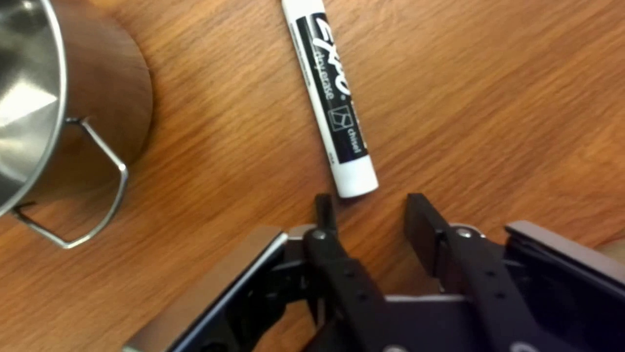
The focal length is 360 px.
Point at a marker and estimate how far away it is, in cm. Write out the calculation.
Pixel: (348, 179)
Opposite edges: (311, 100), (349, 89)
Size in pixels = sqrt((349 - 311)**2 + (100 - 89)**2) = 40 px
Real size ~ 1.8 cm
Distance = focal length * real size / size in pixels = 360 * 1.8 / 40 = 16.2 cm
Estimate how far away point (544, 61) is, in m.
0.171
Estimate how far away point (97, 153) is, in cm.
12.5
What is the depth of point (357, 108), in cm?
17.1
